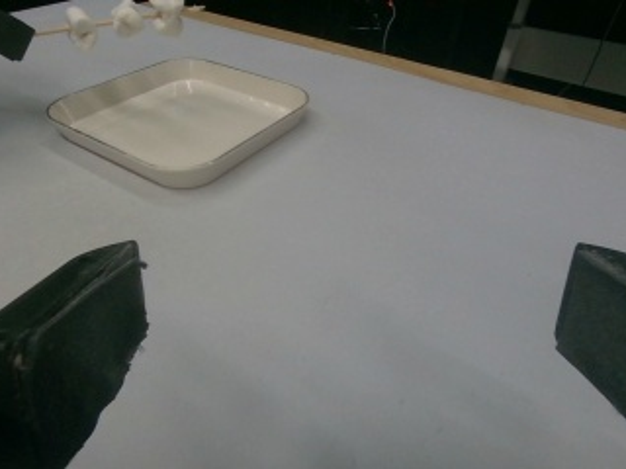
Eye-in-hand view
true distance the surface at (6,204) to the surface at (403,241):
230mm
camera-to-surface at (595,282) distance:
80mm
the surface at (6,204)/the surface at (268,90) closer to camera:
the surface at (6,204)
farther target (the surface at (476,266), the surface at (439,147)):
the surface at (439,147)
